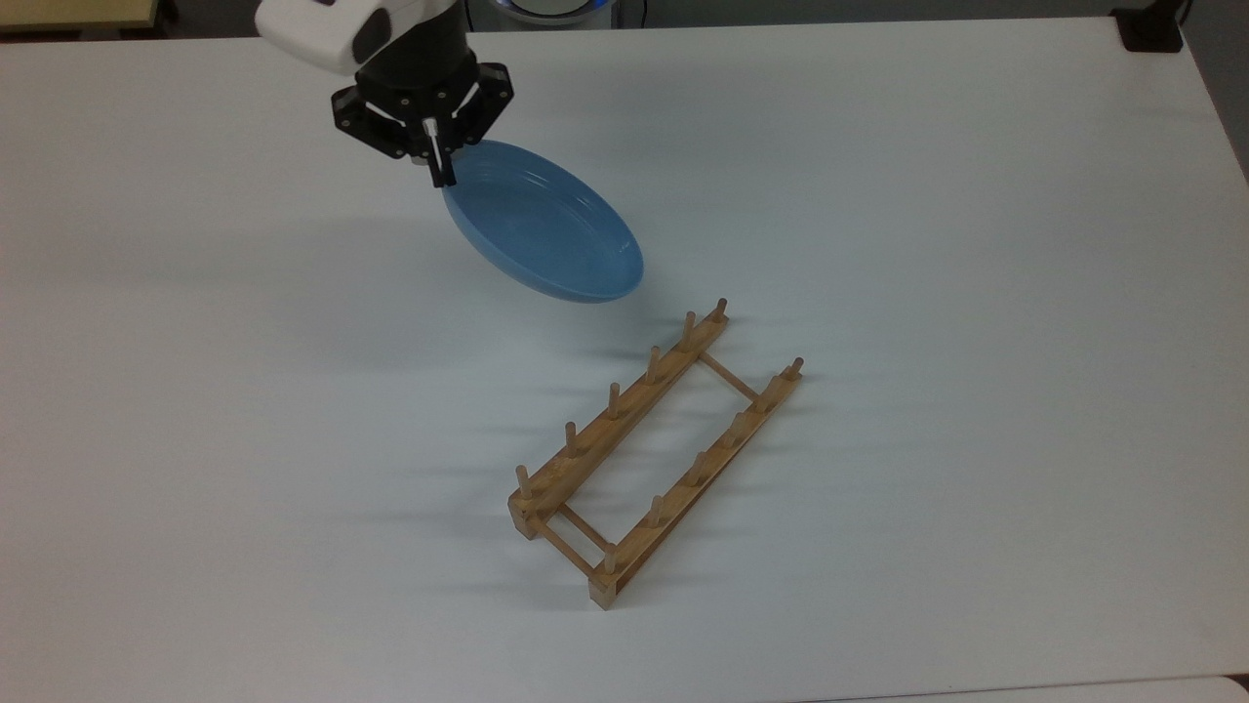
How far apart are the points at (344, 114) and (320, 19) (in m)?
0.129
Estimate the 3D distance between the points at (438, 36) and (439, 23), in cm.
0.9
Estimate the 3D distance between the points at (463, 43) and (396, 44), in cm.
5.2
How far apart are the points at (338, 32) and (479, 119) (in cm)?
17.0
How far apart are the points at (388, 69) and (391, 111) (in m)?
0.061
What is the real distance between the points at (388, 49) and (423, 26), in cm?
2.6
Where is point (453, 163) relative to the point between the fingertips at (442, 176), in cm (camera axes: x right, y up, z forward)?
1.2, 0.6, -1.9
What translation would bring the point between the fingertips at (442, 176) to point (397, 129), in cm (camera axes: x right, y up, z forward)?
-2.3, 2.5, -4.8
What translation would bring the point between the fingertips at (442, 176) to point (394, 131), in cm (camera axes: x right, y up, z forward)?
-2.5, 2.3, -4.9
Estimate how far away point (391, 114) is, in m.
0.614
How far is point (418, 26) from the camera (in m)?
0.533
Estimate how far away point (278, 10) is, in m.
0.484
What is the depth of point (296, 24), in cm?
48.0
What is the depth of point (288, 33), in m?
0.483
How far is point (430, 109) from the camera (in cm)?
62.0
